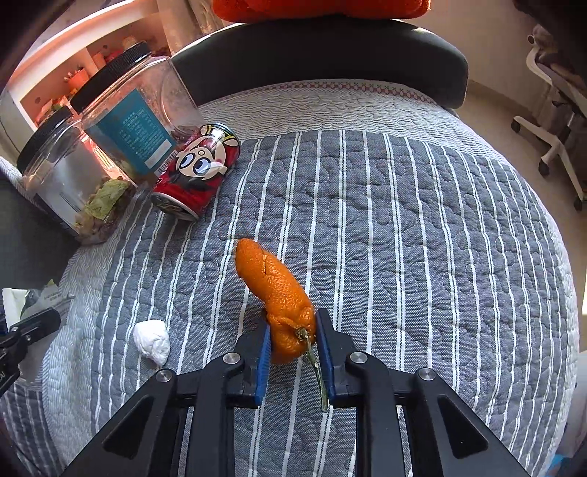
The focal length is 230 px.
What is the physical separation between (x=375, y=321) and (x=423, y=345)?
3.8 cm

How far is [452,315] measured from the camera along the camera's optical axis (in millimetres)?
124

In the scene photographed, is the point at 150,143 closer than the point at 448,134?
Yes

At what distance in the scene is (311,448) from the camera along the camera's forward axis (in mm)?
105

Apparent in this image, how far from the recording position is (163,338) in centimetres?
13.6

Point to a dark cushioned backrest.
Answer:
(330, 51)

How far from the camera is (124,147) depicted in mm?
139

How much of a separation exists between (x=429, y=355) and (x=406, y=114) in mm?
253

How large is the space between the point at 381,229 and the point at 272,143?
0.136m

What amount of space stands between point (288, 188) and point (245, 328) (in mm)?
114

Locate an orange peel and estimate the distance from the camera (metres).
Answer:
[275, 283], 0.110 metres

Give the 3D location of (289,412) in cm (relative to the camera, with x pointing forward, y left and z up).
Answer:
(11.8, 0.3, -9.7)

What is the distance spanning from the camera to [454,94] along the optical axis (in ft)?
0.726

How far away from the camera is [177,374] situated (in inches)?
5.24

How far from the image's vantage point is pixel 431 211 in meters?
0.157

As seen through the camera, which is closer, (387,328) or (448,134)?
(387,328)

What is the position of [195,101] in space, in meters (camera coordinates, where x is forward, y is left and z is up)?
(0.307, 0.179, 0.281)

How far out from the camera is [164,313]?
0.157m
